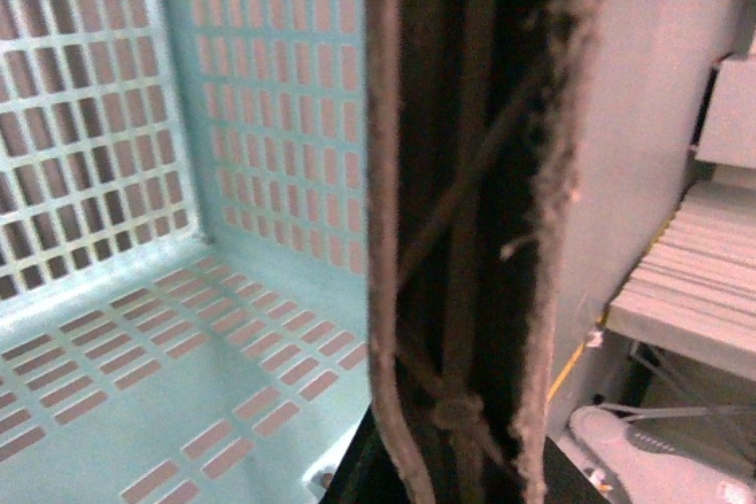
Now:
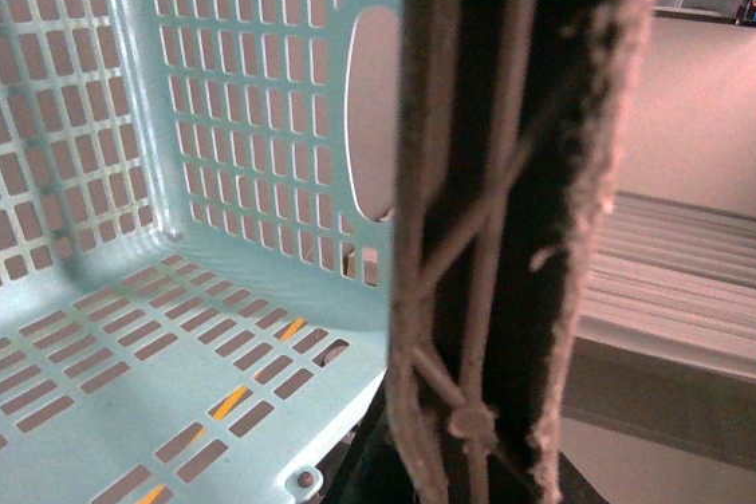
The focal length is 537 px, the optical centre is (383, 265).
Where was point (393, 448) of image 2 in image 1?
on the gripper
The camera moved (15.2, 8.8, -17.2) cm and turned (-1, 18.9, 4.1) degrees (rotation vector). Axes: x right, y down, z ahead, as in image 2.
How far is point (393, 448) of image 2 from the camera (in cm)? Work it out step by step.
Same point in image 1: it moves with the camera, so can't triangulate
Estimated depth ≈ 6.8 cm
